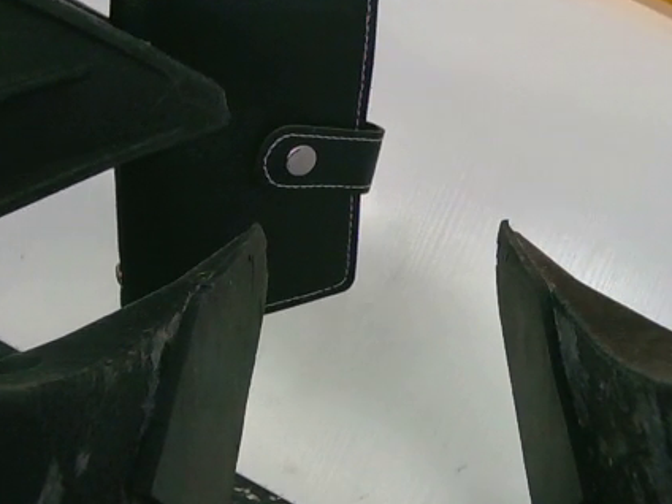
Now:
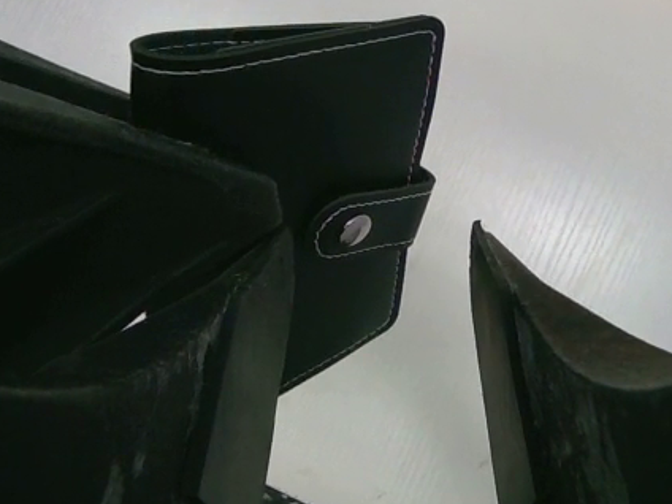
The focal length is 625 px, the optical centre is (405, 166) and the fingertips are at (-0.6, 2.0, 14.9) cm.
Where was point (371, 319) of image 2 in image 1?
[326, 272]
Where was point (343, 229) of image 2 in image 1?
[288, 155]
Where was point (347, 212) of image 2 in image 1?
[291, 139]
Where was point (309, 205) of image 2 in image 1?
[258, 131]
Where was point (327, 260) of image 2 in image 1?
[277, 189]
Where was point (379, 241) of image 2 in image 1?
[330, 181]
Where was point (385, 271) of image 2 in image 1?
[338, 219]
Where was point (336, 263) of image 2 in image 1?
[286, 195]
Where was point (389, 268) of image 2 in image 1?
[342, 215]
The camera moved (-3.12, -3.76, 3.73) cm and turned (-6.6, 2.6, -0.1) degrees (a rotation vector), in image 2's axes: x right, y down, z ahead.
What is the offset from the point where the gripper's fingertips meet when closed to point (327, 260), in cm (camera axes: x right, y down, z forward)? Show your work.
Same point in image 1: (277, 189)
Lens distortion: small
Corrected for the turn = (277, 189) rotated by (6.6, -2.6, 0.1) degrees = (247, 116)
Disparity in y = 116 - 260 = -144 px
Pixels from centre = 116 - 166 = -50 px
Depth = (focal length * move down - pixels from centre * move ahead) / disparity = (625 * (-3.76) - (-50) * 3.73) / (-144) = (-2350 - (-186.5)) / (-144) = -2163.5 / (-144) = 15.0 cm
Right of the camera = (x - centre x) * depth / focal length = (327 - 405) * 15.0 / 625 = -1.9 cm
Down from the camera = (y - centre y) * depth / focal length = (260 - 166) * 15.0 / 625 = 2.3 cm
Offset = (right, down, depth) - fingertips = (-1.9, 2.3, 15.0) - (-0.6, 2.0, 14.9) = (-1.3, 0.3, 0.1) cm
If I closed now, would that point be between the fingertips? yes
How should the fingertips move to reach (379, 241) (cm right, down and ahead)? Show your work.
Same point in image 1: (330, 181)
Lens distortion: small
Corrected for the turn = (330, 181) rotated by (6.6, -2.6, 0.1) degrees = (301, 109)
Disparity in y = 109 - 241 = -132 px
Pixels from centre = 109 - 166 = -57 px
Depth = (focal length * move down - pixels from centre * move ahead) / disparity = (625 * (-3.76) - (-57) * 3.73) / (-132) = (-2350 - (-212.61)) / (-132) = -2137.39 / (-132) = 16.2 cm
Right of the camera = (x - centre x) * depth / focal length = (379 - 405) * 16.2 / 625 = -0.7 cm
Down from the camera = (y - centre y) * depth / focal length = (241 - 166) * 16.2 / 625 = 1.9 cm
Offset = (right, down, depth) - fingertips = (-0.7, 1.9, 16.2) - (-0.6, 2.0, 14.9) = (-0.1, -0.1, 1.3) cm
If I closed now, would that point be between the fingertips? maybe
